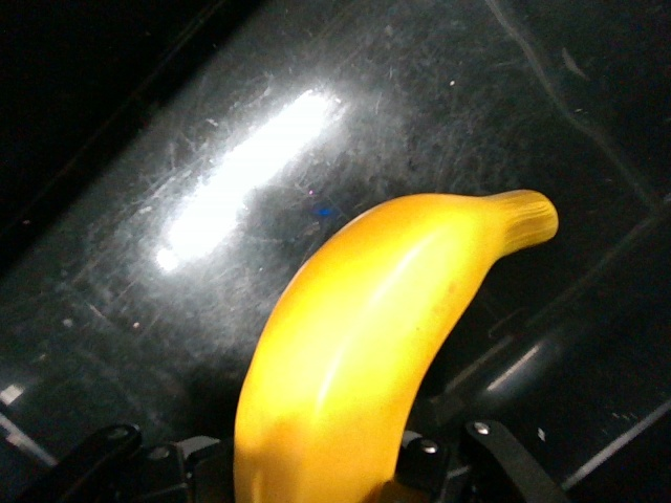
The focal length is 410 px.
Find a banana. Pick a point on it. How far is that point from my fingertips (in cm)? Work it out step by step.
Where the fingertips would meet: at (313, 409), depth ≈ 16.4 cm
Banana: at (360, 324), depth ≈ 8.7 cm
Forward = object depth − fingertip depth = 8.7 − 16.4 = -7.7 cm
Right of the fingertips ≈ 1.5 cm
Down from the fingertips ≈ -4.8 cm
Distance = √(forward² + right² + down²) = √((-7.7)² + 1.5² + (-4.8)²) = 9.2 cm
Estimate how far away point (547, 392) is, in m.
0.154
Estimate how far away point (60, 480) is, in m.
0.086
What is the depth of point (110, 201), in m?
0.141
